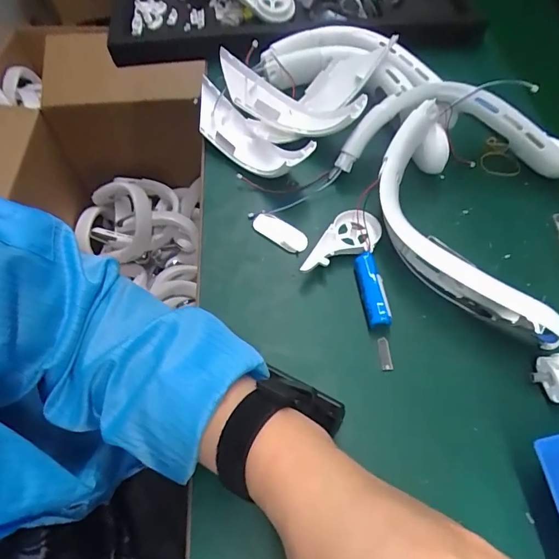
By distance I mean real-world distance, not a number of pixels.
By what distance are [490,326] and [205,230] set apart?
0.27m

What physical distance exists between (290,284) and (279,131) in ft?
0.68

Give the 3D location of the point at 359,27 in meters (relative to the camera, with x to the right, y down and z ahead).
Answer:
(0.126, -0.396, 0.677)

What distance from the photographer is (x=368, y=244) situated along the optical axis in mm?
424

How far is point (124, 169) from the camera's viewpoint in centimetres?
139.6

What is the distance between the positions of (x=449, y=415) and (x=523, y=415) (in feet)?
0.18

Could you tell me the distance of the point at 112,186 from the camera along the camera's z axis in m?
1.27

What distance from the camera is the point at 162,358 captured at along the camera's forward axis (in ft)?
0.91

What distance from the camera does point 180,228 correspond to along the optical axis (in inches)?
49.77

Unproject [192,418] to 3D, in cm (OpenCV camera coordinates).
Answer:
(-5.1, 8.2, 25.2)

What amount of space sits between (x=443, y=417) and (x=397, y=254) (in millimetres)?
157

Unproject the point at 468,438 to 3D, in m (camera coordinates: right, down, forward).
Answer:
(0.147, 0.124, 0.334)

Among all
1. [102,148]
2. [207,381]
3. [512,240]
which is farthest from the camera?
[102,148]

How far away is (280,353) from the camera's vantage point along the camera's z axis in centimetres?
35.8

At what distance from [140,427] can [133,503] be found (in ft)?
0.74

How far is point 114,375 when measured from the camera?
0.923 ft

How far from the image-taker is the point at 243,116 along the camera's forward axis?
20.20 inches

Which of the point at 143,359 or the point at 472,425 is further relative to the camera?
the point at 472,425

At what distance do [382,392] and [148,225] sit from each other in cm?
105.4

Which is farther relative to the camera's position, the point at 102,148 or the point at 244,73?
the point at 102,148

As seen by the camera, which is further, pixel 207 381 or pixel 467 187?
pixel 467 187

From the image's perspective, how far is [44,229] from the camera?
31.1 centimetres

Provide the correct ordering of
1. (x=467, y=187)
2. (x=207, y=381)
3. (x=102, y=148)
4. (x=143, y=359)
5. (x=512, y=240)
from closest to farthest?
(x=207, y=381), (x=143, y=359), (x=512, y=240), (x=467, y=187), (x=102, y=148)
